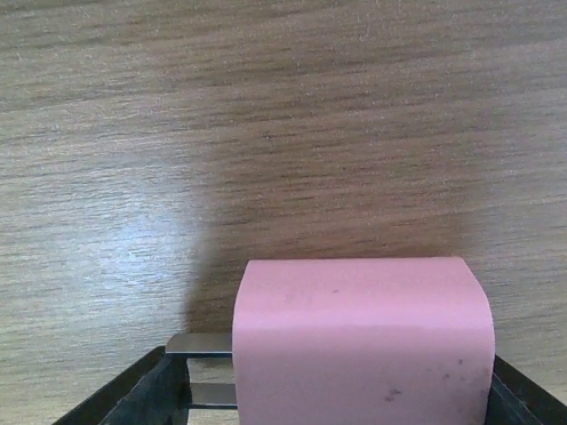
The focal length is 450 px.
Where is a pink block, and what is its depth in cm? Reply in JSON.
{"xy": [365, 355], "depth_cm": 7.2}
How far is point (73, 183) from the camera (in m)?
0.089
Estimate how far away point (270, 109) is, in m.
0.084
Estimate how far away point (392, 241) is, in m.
0.093
